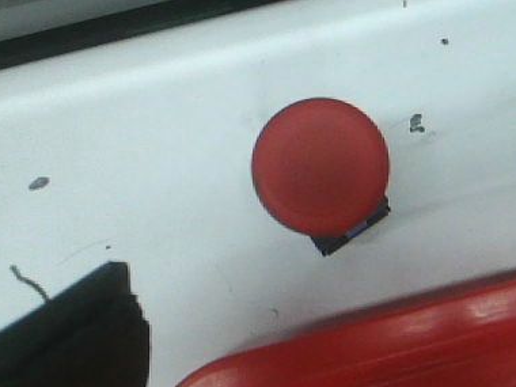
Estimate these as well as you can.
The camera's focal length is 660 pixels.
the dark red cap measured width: 37 millimeters.
